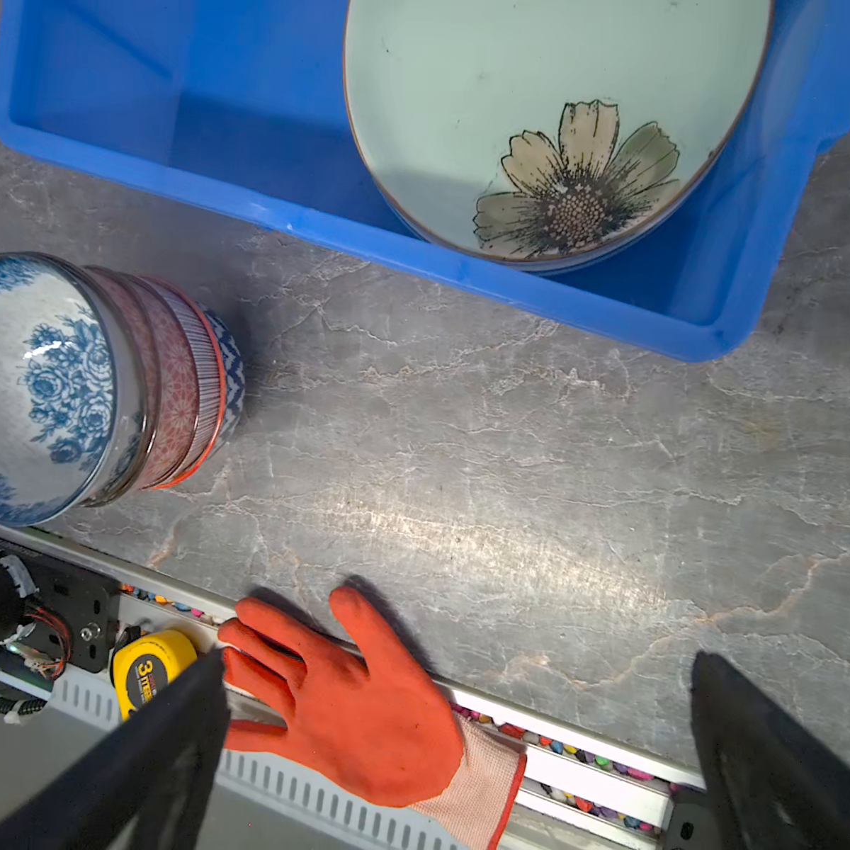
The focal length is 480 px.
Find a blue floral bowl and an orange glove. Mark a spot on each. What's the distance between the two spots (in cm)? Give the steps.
Blue floral bowl: pixel (27, 387), depth ≈ 25.9 cm
Orange glove: pixel (377, 730), depth ≈ 31.6 cm
Gap across the image ≈ 27.7 cm
Depth gap = 31.6 − 25.9 = 5.7 cm
Distance = √(gap across the image² + depth gap²) = √(27.7² + 5.7²) = 28.3 cm
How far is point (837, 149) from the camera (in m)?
0.24
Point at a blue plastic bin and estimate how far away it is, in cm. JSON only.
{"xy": [183, 98], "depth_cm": 31.3}
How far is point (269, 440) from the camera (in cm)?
32.7
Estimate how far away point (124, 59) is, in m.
0.28
